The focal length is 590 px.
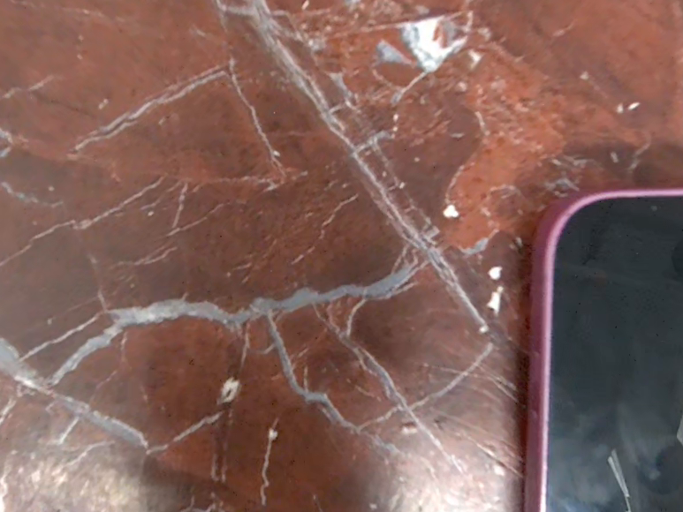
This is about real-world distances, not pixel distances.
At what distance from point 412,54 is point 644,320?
2.70 inches

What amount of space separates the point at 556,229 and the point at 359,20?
0.180 ft

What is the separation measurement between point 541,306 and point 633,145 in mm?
39

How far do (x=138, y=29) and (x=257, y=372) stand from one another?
0.070 meters

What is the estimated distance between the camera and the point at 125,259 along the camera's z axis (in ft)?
0.395

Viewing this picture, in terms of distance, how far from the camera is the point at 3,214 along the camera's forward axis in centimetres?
11.6

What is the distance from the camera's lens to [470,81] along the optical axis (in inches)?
4.85

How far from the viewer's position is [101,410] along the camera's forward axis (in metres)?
0.125

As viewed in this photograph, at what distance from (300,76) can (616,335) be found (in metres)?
0.080

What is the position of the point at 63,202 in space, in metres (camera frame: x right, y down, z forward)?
(-0.057, -0.010, 0.117)

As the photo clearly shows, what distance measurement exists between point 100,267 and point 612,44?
0.114 metres

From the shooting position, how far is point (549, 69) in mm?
125

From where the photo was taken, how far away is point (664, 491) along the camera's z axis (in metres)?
0.134

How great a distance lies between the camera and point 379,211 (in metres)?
0.125

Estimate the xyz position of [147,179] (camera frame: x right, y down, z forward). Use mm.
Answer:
(-40, -15, 118)

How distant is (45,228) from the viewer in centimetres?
11.7

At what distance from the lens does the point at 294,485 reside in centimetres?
13.2

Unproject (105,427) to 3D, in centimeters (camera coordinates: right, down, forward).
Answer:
(-5.1, 3.4, 12.5)
